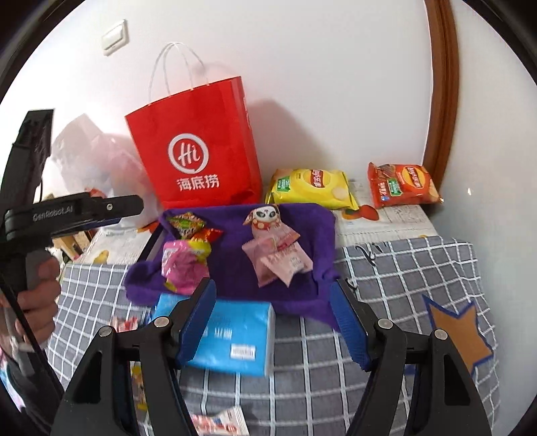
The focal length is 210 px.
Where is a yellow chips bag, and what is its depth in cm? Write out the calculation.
Location: (312, 188)
Opposite edges: (270, 186), (349, 191)
Span in the image = sqrt((349 - 270)^2 + (191 - 186)^2) = 79 px
True span: about 16.7 cm
Depth = focal length * true span / span in the image = 210 * 16.7 / 79 = 44.4 cm
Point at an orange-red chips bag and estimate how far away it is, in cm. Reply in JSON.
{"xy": [403, 184], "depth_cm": 39.9}
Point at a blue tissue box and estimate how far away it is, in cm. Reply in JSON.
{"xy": [235, 335], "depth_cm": 19.8}
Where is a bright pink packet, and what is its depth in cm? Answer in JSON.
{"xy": [185, 265], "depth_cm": 27.9}
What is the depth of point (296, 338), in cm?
24.2
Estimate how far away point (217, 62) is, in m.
0.330
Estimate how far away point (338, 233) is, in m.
0.369
